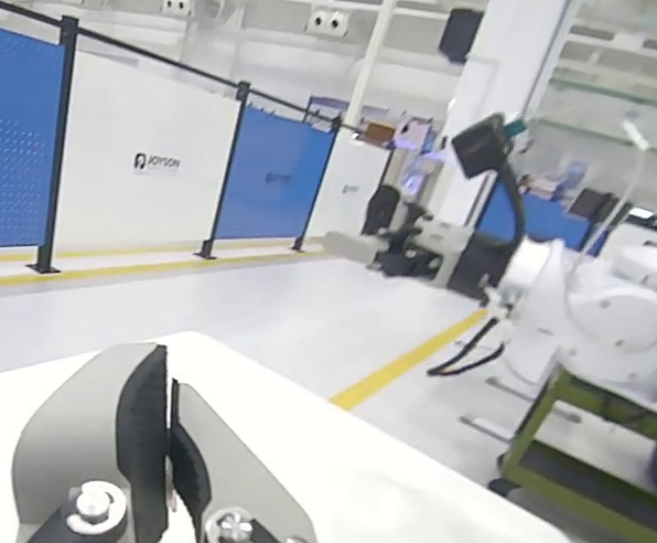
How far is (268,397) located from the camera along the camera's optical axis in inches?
28.50

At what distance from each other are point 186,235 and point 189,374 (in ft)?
10.04

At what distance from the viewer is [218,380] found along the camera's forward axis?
0.72 m

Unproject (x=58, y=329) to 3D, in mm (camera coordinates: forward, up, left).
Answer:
(1975, -203, 1072)

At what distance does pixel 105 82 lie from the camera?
2.64 meters

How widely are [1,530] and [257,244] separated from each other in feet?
14.21

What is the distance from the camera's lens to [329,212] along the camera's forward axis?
17.196ft

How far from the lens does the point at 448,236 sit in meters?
0.52

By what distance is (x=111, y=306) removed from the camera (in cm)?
236.3

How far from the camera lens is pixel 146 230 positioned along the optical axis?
3.24 m

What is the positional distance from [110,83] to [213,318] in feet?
4.17

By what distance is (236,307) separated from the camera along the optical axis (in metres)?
2.95

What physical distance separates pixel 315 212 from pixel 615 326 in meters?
4.62

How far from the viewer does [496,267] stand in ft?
1.65

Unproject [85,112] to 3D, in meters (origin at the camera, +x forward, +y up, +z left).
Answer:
(2.582, 0.801, 1.169)

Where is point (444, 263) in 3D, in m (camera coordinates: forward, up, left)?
(0.515, 0.005, -0.099)
